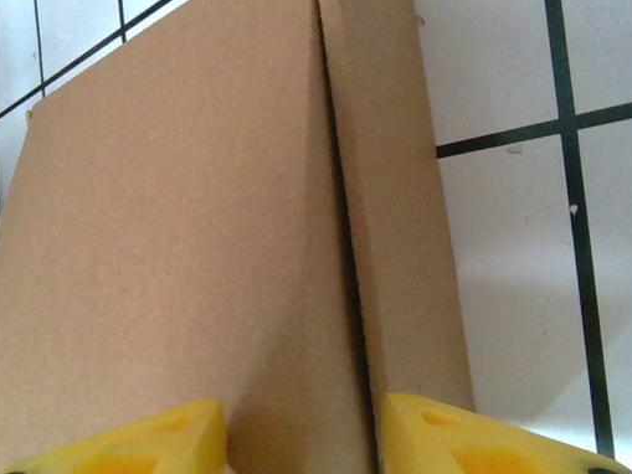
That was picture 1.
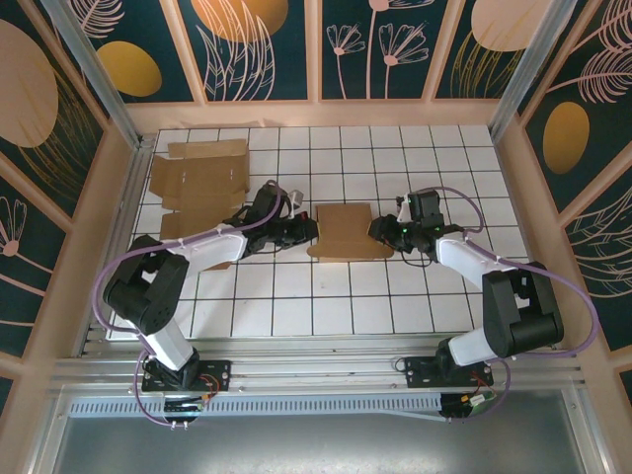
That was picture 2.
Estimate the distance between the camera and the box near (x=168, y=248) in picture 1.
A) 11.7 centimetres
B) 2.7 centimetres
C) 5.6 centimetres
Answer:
A
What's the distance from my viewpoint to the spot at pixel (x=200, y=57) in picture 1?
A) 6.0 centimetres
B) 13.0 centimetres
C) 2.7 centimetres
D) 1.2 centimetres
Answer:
B
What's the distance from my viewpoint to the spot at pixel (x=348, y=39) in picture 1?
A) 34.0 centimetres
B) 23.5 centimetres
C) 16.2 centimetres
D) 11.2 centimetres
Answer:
D
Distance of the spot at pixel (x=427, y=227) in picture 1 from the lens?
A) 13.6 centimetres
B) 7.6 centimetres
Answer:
A
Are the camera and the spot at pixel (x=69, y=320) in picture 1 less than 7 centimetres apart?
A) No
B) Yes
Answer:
A
